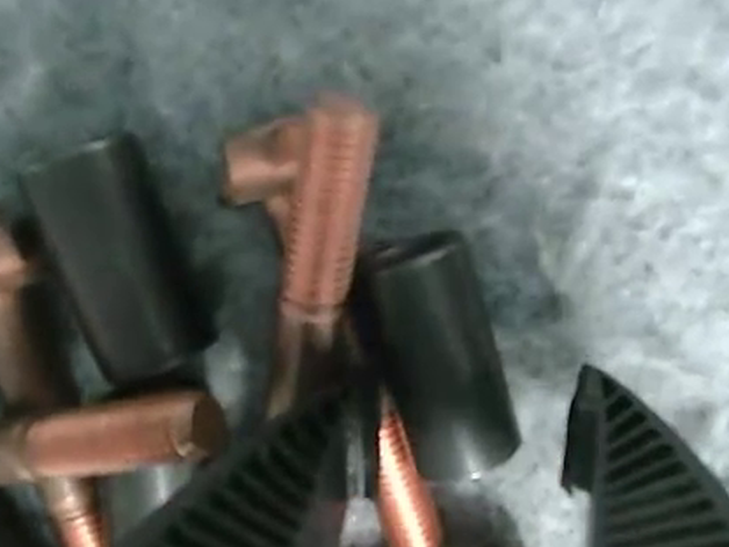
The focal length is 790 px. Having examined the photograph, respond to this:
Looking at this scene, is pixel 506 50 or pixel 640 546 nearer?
pixel 640 546

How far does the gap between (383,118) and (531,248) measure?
0.030 m

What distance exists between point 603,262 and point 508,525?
0.046 metres

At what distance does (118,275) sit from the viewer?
0.115 m

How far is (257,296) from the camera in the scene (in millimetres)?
127

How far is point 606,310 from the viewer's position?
0.397 feet

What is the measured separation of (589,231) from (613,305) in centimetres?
1.2

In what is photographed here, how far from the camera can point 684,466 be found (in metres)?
0.097

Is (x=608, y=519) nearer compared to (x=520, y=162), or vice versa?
(x=608, y=519)

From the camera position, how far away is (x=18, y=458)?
0.402ft

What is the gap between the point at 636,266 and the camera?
0.119 meters

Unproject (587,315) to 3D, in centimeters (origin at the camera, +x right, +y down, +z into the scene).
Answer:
(3.5, 0.7, 12.1)

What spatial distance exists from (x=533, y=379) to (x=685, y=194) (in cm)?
3.7

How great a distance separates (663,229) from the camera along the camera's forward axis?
0.384 feet

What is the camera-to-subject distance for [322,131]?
10.4cm

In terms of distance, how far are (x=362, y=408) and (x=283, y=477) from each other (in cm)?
2.5

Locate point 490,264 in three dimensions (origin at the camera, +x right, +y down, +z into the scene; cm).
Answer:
(2.0, -0.1, 12.2)

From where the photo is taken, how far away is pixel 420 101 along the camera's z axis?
0.117 metres

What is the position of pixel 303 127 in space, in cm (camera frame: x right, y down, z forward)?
(-0.8, -2.0, 10.8)

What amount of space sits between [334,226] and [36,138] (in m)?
0.052
